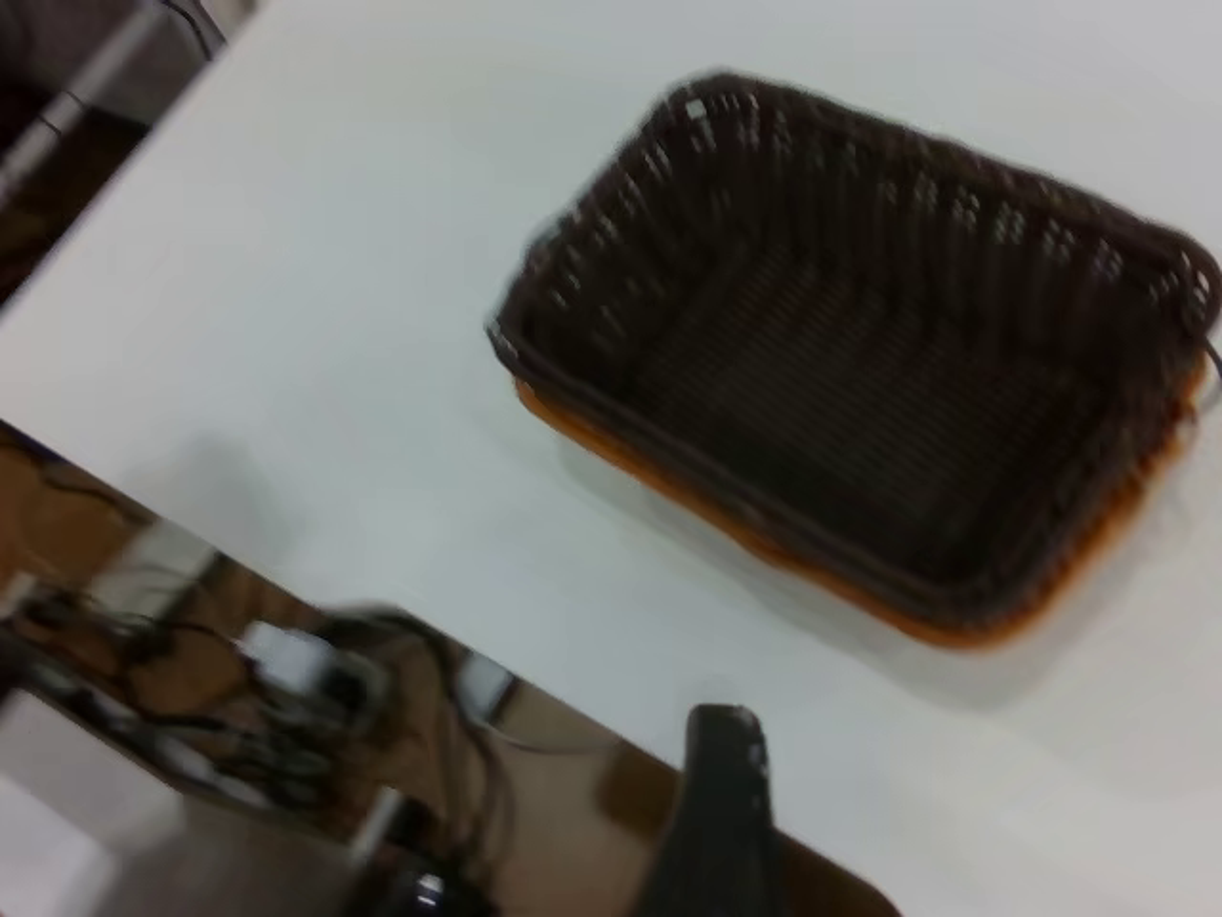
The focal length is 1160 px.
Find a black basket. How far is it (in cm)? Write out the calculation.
Pixel: (860, 365)
Edge pixels: (597, 180), (1139, 482)
Size in the image = √((1139 - 597)² + (482 - 180)²) = 620 px
True size ≈ 32.1 cm
Distance = focal length × true size / size in the image = 1160 × 32.1 / 620 = 60.1 cm
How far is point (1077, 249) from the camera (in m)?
0.556
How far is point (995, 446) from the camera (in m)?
0.617
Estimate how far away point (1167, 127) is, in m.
0.680
